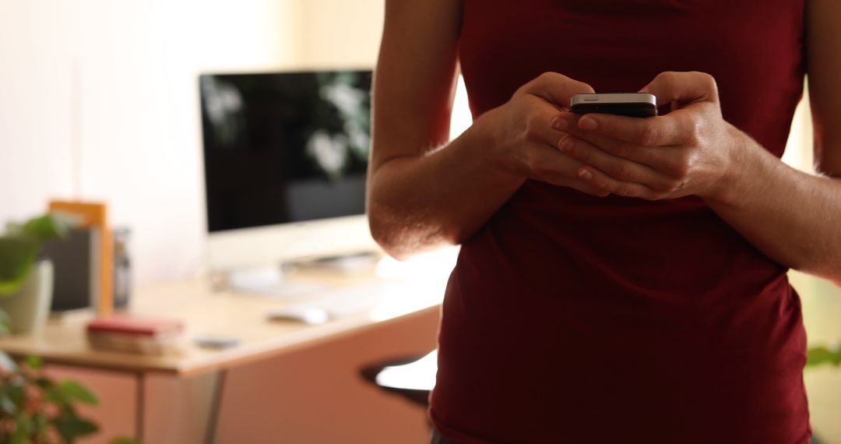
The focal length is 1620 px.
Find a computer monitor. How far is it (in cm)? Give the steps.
Location: (285, 165)
Edges: (269, 264), (300, 72)
Size in pixels = sqrt((300 - 269)**2 + (264 - 72)**2) = 194 px
Physical size ~ 43.3 cm
Depth = focal length * physical size / size in pixels = 1620 * 43.3 / 194 = 361.6 cm
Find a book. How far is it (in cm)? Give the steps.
Location: (136, 335)
Edges: (86, 331), (181, 336)
Size in pixels = sqrt((181 - 86)**2 + (336 - 331)**2) = 95 px
Physical size ~ 16.9 cm
Depth = focal length * physical size / size in pixels = 1620 * 16.9 / 95 = 288.2 cm
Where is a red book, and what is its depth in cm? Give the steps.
Location: (135, 326)
Edges: (87, 325), (183, 327)
Size in pixels = sqrt((183 - 87)**2 + (327 - 325)**2) = 96 px
Physical size ~ 17.2 cm
Depth = focal length * physical size / size in pixels = 1620 * 17.2 / 96 = 290.2 cm
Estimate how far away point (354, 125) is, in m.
3.78
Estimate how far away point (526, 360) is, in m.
1.89
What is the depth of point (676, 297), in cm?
185.2
